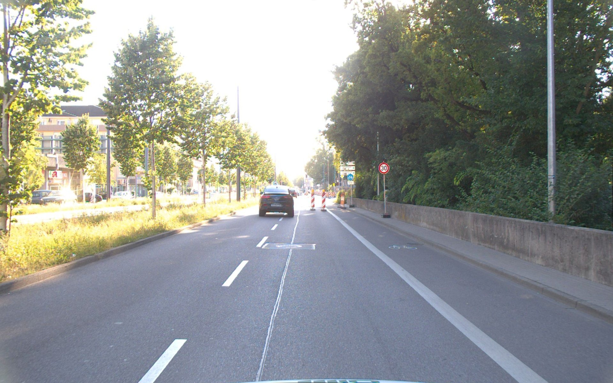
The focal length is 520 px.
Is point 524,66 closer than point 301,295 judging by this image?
No

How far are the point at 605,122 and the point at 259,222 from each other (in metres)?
15.1

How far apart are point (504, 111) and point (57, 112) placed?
1125 centimetres

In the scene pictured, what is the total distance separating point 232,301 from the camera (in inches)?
283

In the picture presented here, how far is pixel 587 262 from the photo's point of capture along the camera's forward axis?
8644mm

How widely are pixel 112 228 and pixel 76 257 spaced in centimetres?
487

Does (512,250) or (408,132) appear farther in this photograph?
(408,132)

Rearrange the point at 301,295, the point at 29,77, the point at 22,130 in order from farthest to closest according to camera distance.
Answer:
the point at 22,130, the point at 29,77, the point at 301,295

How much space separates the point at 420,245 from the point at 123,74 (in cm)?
1179

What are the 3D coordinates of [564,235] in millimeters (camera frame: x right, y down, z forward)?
(4620, 817, 9393)

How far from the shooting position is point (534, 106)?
43.5ft

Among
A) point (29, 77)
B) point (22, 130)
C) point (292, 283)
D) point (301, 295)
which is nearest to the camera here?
point (301, 295)

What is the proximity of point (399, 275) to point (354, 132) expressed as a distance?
31.6 m

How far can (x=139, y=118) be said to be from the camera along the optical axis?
19.3m

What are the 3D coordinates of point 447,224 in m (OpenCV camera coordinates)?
(4.55, 1.15, 17.28)

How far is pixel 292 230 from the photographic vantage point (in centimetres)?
1995

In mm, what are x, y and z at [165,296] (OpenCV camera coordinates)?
(-2082, 1480, 7375)

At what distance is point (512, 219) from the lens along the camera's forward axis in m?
11.8

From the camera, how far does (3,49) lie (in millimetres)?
9954

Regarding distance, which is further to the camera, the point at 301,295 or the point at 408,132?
the point at 408,132

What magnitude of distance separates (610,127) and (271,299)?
10.1 metres

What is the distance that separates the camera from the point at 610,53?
507 inches

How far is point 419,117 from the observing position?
94.2 feet
